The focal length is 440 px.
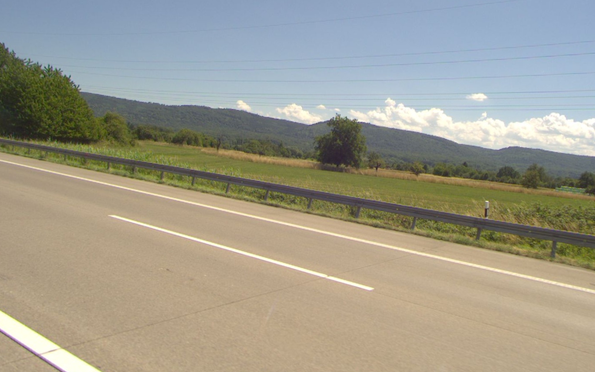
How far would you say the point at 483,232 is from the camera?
14.8m

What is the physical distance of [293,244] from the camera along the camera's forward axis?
8.50 m

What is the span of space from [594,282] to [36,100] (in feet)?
182

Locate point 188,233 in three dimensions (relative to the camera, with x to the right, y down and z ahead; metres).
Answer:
(-2.04, 0.85, 8.43)

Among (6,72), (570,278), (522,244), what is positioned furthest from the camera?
(6,72)

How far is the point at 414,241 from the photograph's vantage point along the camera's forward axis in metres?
11.3

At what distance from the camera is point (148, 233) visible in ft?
25.5

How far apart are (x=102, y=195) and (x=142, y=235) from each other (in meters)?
5.59

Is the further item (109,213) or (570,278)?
(109,213)

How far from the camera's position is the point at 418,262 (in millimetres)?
8300

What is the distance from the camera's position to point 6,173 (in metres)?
15.1

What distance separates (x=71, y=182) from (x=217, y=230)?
847cm

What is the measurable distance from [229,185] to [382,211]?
6.80m

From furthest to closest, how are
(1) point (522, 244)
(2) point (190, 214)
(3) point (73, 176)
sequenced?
(3) point (73, 176), (1) point (522, 244), (2) point (190, 214)

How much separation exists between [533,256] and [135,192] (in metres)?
12.0

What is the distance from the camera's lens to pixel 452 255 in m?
9.66

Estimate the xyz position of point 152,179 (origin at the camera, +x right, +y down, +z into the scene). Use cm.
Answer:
(-646, -30, 2008)

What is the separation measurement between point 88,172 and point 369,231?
13.9 metres

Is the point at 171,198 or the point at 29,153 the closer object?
the point at 171,198

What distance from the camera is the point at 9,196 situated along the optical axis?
10294 mm

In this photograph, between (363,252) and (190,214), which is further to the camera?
(190,214)

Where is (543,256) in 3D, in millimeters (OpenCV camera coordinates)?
(6253, 1710, 10717)

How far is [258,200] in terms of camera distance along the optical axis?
16.3m
